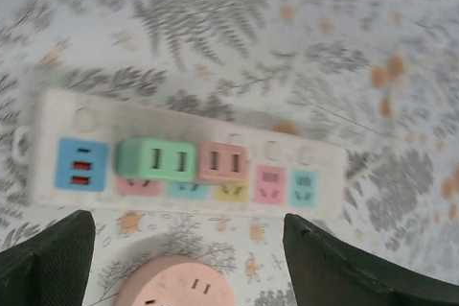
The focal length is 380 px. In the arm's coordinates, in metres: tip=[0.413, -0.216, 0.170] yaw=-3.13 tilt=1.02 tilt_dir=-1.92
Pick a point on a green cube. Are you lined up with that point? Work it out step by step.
Green cube: at (157, 158)
Spot straight below the gripper: (97, 207)
Gap right in the image ≈ 0.023 m
Gap up in the image ≈ 0.032 m
Image right, in the arm's axes = (cos(yaw), sin(yaw)) = (cos(-3.13), sin(-3.13)) = (-1.000, -0.012)
Image up, in the arm's axes = (-sin(yaw), cos(yaw)) = (0.012, -1.000)
Move = gap right × image right + gap up × image up = 0.023 × (-1.000, -0.012) + 0.032 × (0.012, -1.000) = (-0.023, -0.032) m
Target = tip + move = (0.413, -0.216) + (-0.023, -0.032) = (0.390, -0.248) m
Length of the move = √((-0.023)² + (-0.032)²) = 0.039 m
Lined up (within 0.02 m)? 0.039 ≥ 0.02, so no
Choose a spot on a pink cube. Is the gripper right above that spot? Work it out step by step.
Pink cube: at (223, 162)
Spot straight below the gripper: (97, 207)
Gap right in the image ≈ 0.072 m
Gap up in the image ≈ 0.031 m
Image right, in the arm's axes = (cos(yaw), sin(yaw)) = (cos(-3.13), sin(-3.13)) = (-1.000, -0.012)
Image up, in the arm's axes = (-sin(yaw), cos(yaw)) = (0.012, -1.000)
Move = gap right × image right + gap up × image up = 0.072 × (-1.000, -0.012) + 0.031 × (0.012, -1.000) = (-0.072, -0.032) m
Target = tip + move = (0.413, -0.216) + (-0.072, -0.032) = (0.341, -0.248) m
Length of the move = √((-0.072)² + (-0.032)²) = 0.079 m
Lined up (within 0.02 m)? 0.079 ≥ 0.02, so no
